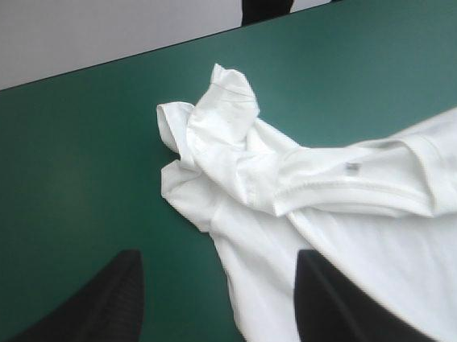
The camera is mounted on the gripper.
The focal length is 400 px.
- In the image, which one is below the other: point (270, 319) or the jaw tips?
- point (270, 319)
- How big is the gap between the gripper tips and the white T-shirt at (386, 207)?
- roughly 0.310 m
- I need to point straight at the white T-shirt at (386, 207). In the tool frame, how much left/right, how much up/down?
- right 0.163 m, down 0.095 m
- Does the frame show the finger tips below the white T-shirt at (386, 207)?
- yes
